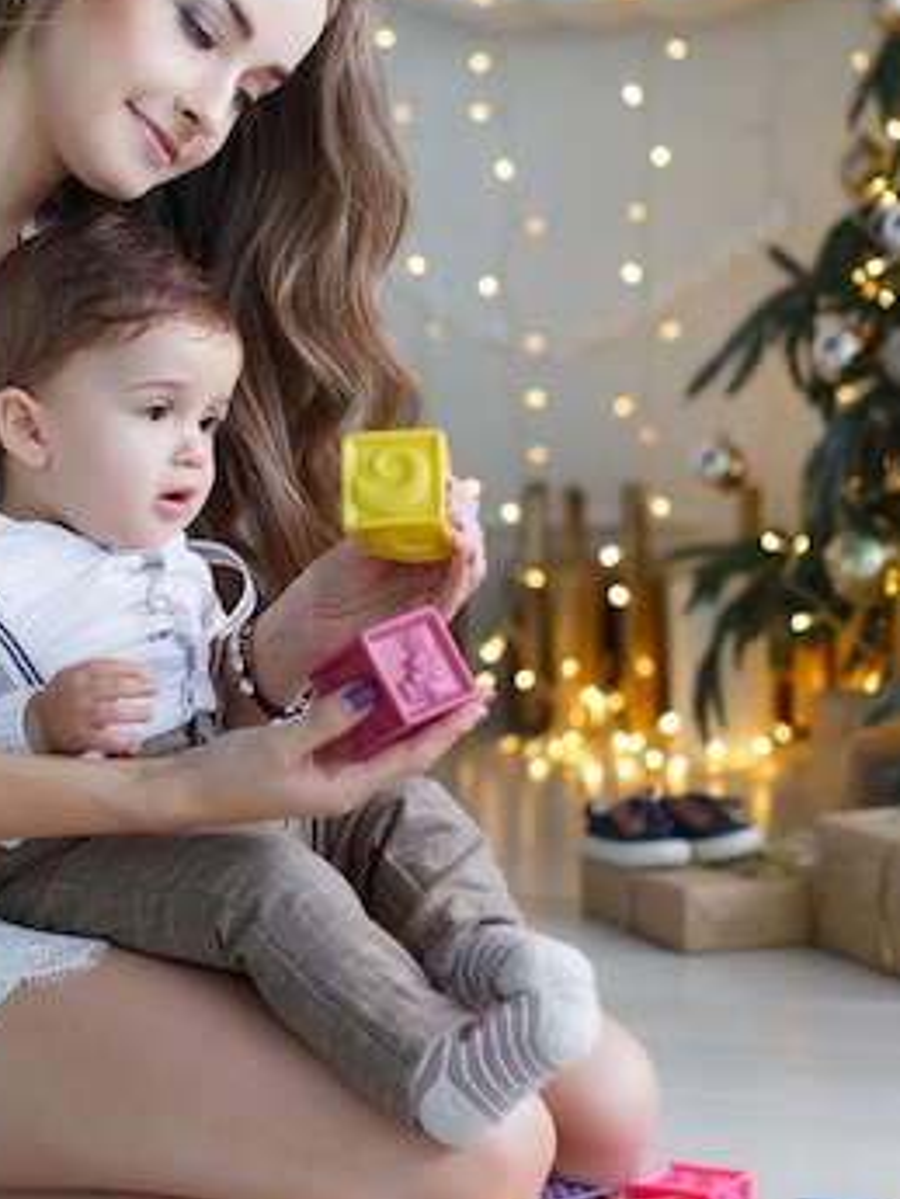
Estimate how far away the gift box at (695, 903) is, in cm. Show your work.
Endpoints: (580, 901), (811, 910)
True span ≈ 23.8 cm
Span in pixels = √((811 - 580)² + (910 - 901)²) = 231 px
Focal length ≈ 3080 px
Distance from the camera = focal length · true span / span in pixels = 3080 · 23.8 / 231 = 317.3 cm
